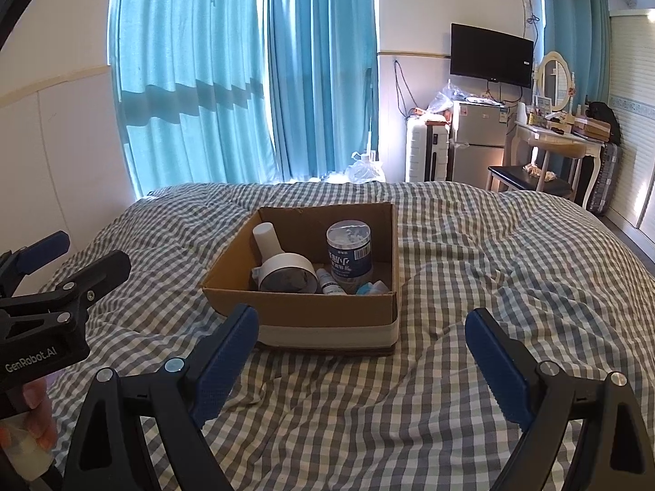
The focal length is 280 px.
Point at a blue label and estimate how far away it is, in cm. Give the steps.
Pixel: (348, 255)
Opposite edges: (331, 262), (371, 259)
Span in pixels = sqrt((371 - 331)^2 + (262 - 259)^2) = 40 px
Actual span: about 5.6 cm
Distance = focal length * actual span / span in pixels = 280 * 5.6 / 40 = 39.2 cm
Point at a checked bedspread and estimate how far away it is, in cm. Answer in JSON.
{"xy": [499, 271], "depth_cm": 41.3}
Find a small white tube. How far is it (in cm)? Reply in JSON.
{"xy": [330, 282], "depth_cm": 38.3}
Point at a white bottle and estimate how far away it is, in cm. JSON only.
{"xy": [268, 239], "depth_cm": 39.1}
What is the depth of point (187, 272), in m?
0.41
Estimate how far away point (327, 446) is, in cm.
21.6
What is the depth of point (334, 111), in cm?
219.8
